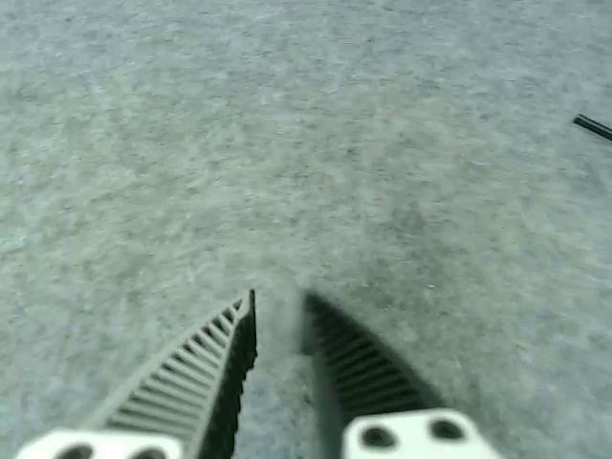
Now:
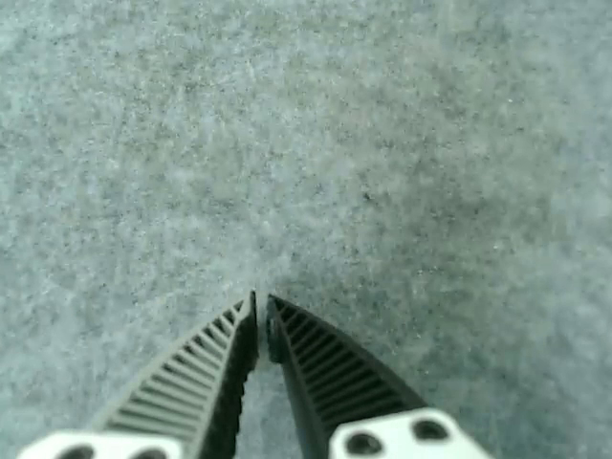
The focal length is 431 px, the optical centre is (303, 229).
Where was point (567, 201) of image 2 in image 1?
[495, 383]
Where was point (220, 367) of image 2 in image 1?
on the gripper
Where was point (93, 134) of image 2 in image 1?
[35, 354]
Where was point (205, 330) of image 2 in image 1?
on the gripper
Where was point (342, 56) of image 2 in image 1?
[276, 253]
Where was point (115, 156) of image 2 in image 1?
[56, 376]
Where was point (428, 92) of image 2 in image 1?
[356, 282]
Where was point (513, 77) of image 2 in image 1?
[430, 262]
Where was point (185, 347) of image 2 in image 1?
on the gripper
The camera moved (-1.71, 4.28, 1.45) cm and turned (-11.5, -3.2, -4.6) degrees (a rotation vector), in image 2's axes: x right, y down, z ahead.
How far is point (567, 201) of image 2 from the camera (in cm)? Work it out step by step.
Same point in image 1: (495, 383)
Lens distortion: small
Corrected for the turn = (495, 383) rotated by (11.5, 3.2, 4.6) degrees = (504, 309)
Disparity in y = 309 - 201 = 108 px
Pixels from centre = 309 - 229 = 80 px
Depth = (focal length · move down - pixels from centre · move ahead) / disparity = (431 · 4.28 - 80 · 1.45) / 108 = (1844.68 - 116) / 108 = 1728.68 / 108 = 16.0 cm
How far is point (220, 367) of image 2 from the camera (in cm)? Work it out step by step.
Same point in image 1: it moves with the camera, so can't triangulate
Depth ≈ 9.5 cm
